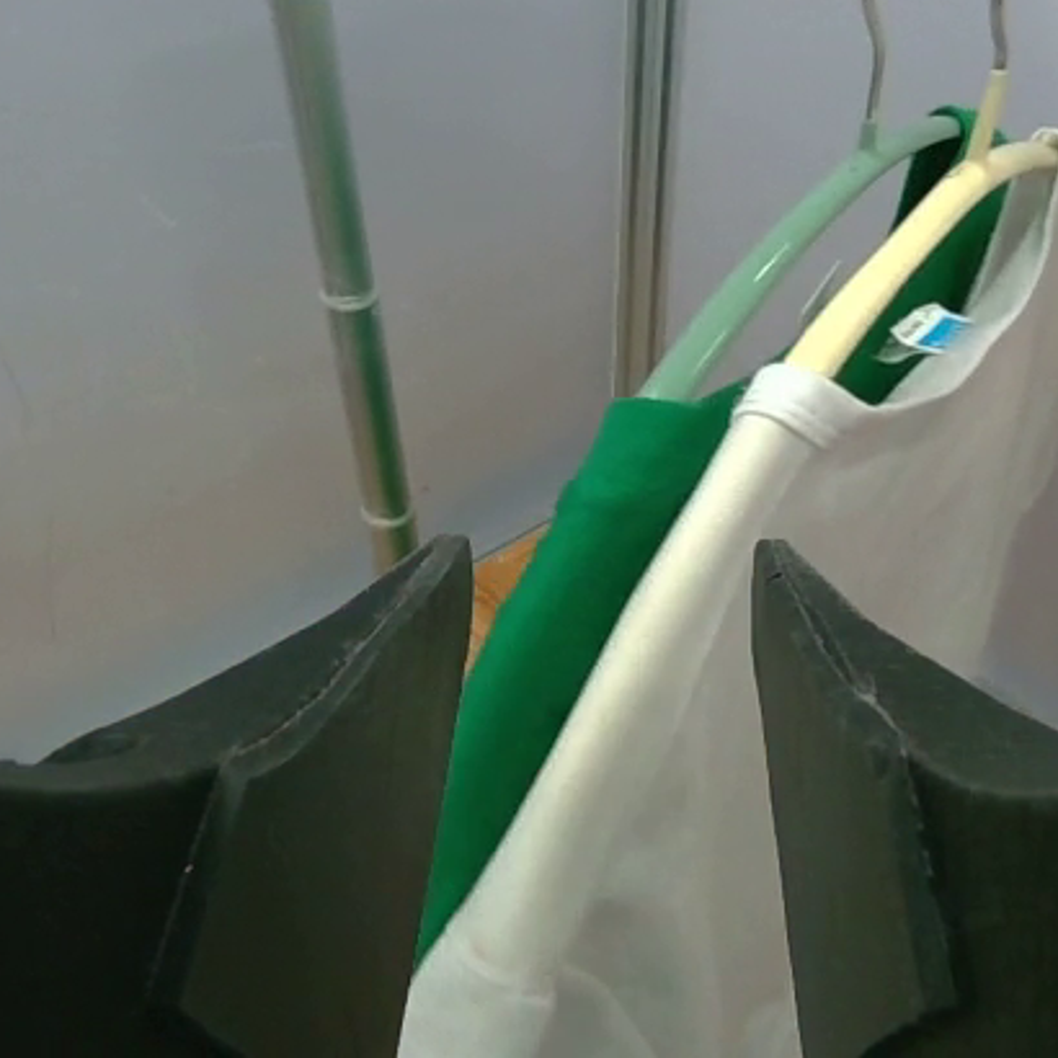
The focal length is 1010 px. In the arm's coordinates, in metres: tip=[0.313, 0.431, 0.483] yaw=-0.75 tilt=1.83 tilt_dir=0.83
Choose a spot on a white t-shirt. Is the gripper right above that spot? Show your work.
White t-shirt: pixel (618, 930)
Going straight down, the gripper lands at: (601, 820)
Error right in the picture ≈ 0.004 m
Error up in the picture ≈ -0.003 m
Picture right, in the arm's axes = (cos(yaw), sin(yaw)) = (cos(-0.75), sin(-0.75)) = (0.732, -0.682)
Picture up, in the arm's axes = (-sin(yaw), cos(yaw)) = (0.682, 0.732)
Move = error right × picture right + error up × picture up = 0.004 × (0.732, -0.682) + (-0.003) × (0.682, 0.732) = (0.001, -0.005) m
Target = tip + move = (0.313, 0.431) + (0.001, -0.005) = (0.314, 0.426) m
Length of the move = √(0.001² + (-0.005)²) = 0.005 m
Lined up (within 0.02 m)? 0.005 < 0.02, so yes
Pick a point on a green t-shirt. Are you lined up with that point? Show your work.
Green t-shirt: pixel (628, 491)
Going straight down, the gripper lands at: (601, 820)
Error right in the picture ≈ 0.004 m
Error up in the picture ≈ 0.059 m
Picture right, in the arm's axes = (cos(yaw), sin(yaw)) = (cos(-0.75), sin(-0.75)) = (0.732, -0.682)
Picture up, in the arm's axes = (-sin(yaw), cos(yaw)) = (0.682, 0.732)
Move = error right × picture right + error up × picture up = 0.004 × (0.732, -0.682) + 0.059 × (0.682, 0.732) = (0.043, 0.040) m
Target = tip + move = (0.313, 0.431) + (0.043, 0.040) = (0.356, 0.471) m
Length of the move = √(0.043² + 0.040²) = 0.059 m
Lined up (within 0.02 m)? 0.059 ≥ 0.02, so no
